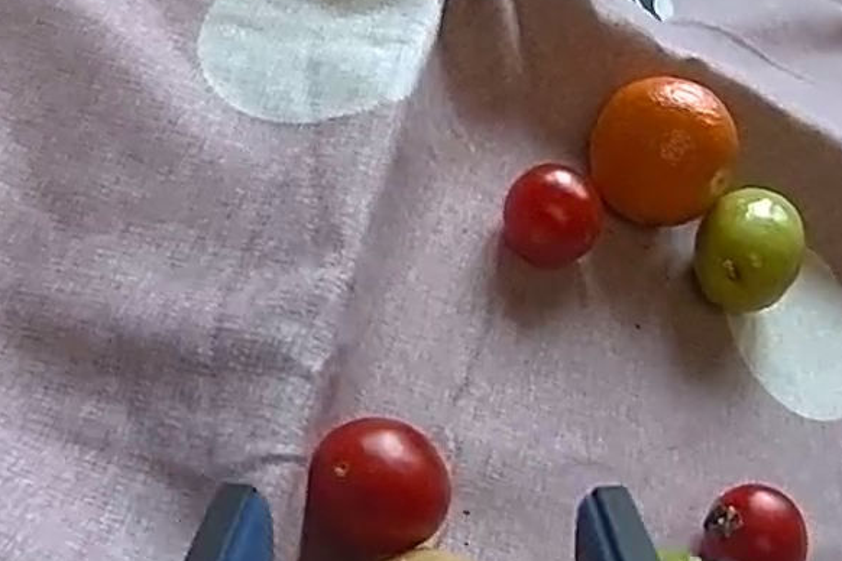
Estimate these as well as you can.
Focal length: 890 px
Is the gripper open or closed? It is open
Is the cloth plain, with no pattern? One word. No
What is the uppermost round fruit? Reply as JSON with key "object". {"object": "orange citrus fruit"}
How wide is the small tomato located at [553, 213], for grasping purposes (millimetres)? 27 millimeters
